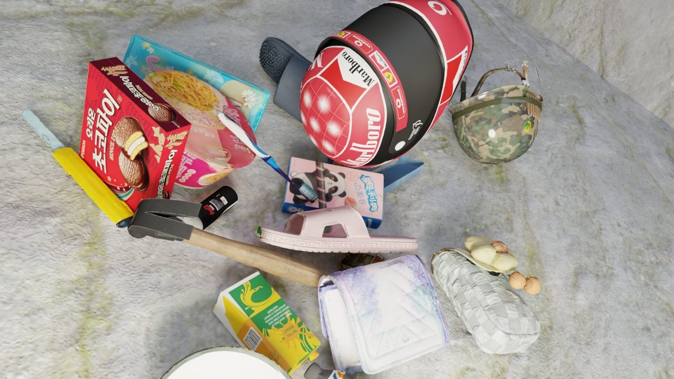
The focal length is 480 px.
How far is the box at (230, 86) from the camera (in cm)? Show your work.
Endpoints: (126, 49), (263, 112)
True size ~ 25.5 cm
Size in the image = sqrt((263 - 126)**2 + (112 - 49)**2) = 151 px
Depth = focal length * true size / size in the image = 480 * 25.5 / 151 = 81.1 cm
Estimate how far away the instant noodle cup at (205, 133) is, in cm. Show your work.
Endpoints: (168, 69), (204, 187)
True size ~ 17.4 cm
Size in the image = sqrt((204 - 168)**2 + (187 - 69)**2) = 123 px
Depth = focal length * true size / size in the image = 480 * 17.4 / 123 = 67.9 cm
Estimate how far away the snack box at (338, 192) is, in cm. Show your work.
Endpoints: (286, 185), (383, 203)
True size ~ 15.3 cm
Size in the image = sqrt((383 - 286)**2 + (203 - 185)**2) = 99 px
Depth = focal length * true size / size in the image = 480 * 15.3 / 99 = 74.2 cm
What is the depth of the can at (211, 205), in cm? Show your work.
Endpoints: (187, 224), (235, 191)
True size ~ 8.0 cm
Size in the image = sqrt((235 - 187)**2 + (224 - 191)**2) = 58 px
Depth = focal length * true size / size in the image = 480 * 8.0 / 58 = 66.2 cm
